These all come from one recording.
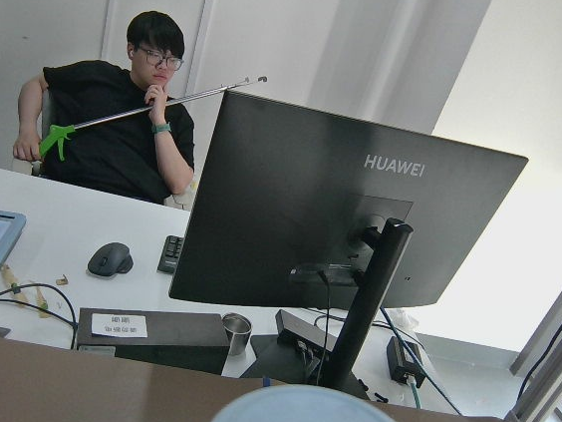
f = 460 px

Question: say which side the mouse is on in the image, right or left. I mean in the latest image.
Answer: Left.

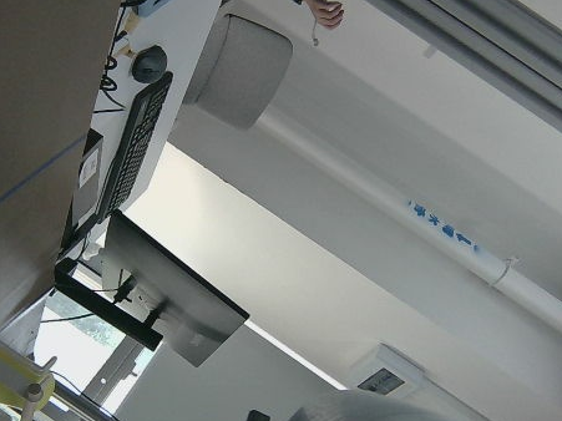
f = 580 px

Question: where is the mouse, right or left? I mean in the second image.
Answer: Left.

